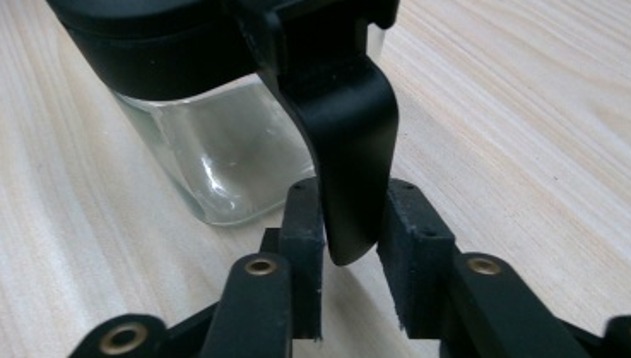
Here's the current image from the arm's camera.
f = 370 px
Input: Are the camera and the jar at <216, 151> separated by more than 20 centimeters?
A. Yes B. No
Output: B
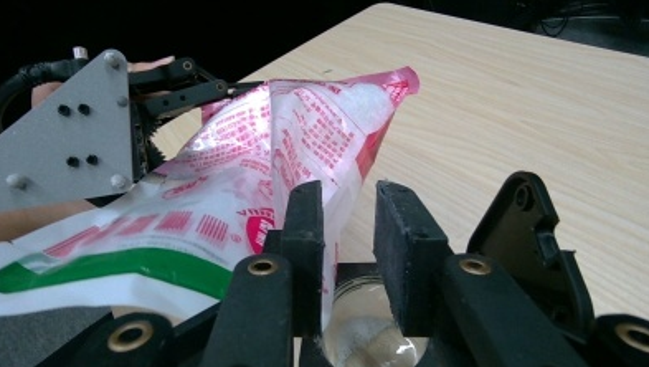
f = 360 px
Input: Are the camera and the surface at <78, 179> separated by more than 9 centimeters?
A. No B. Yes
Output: B
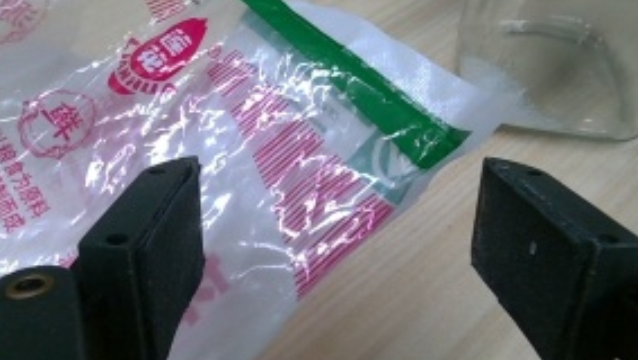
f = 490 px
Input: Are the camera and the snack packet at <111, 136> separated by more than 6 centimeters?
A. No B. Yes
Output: B
